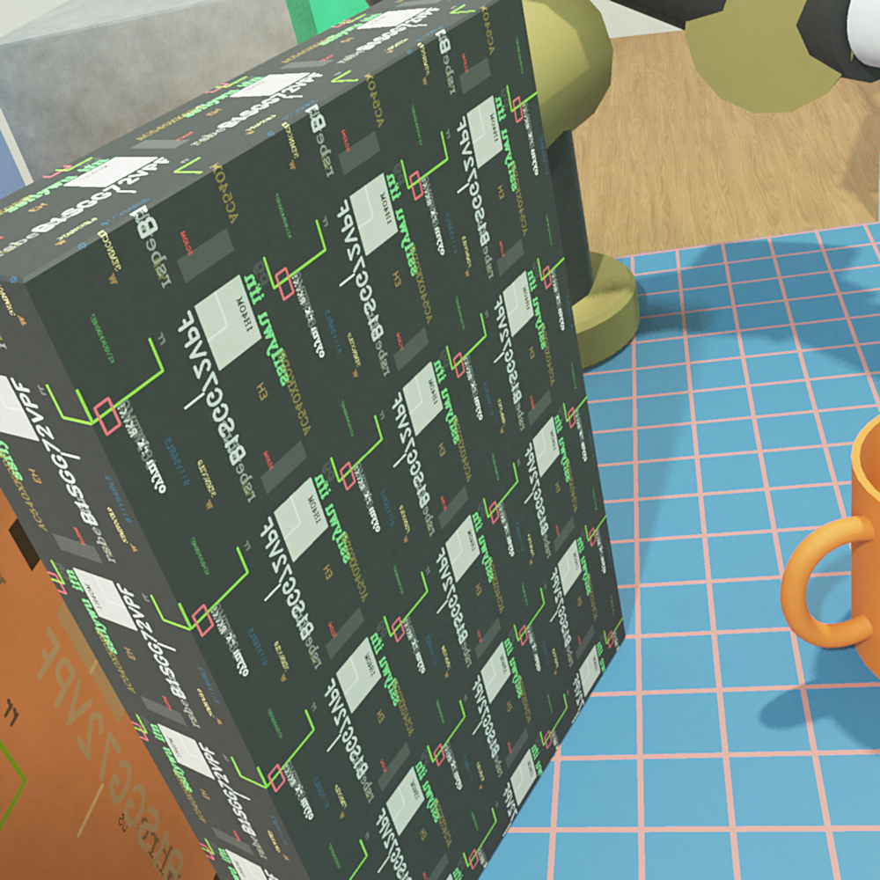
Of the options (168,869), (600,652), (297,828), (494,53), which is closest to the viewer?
(297,828)

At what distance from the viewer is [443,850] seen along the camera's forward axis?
37.9 centimetres

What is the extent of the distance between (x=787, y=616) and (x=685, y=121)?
264.7 cm

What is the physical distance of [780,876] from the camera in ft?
1.25

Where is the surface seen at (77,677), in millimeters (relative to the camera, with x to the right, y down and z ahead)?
(-216, 141, 619)

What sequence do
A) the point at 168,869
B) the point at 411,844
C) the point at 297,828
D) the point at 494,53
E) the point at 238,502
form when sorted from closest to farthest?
1. the point at 238,502
2. the point at 297,828
3. the point at 494,53
4. the point at 411,844
5. the point at 168,869

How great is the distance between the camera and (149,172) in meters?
0.25

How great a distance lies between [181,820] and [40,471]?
54.2 centimetres

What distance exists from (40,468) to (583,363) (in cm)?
48.8

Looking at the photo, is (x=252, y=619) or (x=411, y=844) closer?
(x=252, y=619)

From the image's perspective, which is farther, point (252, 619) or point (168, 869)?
point (168, 869)

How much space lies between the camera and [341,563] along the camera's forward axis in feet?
0.99

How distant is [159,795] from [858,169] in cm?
216.6

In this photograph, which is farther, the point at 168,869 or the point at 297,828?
the point at 168,869

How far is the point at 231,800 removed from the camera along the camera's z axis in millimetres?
311

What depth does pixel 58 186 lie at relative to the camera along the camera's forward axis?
25.5cm

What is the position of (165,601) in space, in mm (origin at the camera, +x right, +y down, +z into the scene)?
(-67, 40, 255)

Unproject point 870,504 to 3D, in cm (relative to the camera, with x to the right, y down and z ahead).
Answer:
(16.6, 2.5, 40.0)

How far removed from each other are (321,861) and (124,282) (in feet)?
0.62

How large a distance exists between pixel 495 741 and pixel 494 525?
0.09m

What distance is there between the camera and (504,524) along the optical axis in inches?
14.94

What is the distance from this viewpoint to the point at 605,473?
603 mm

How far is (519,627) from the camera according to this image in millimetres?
401
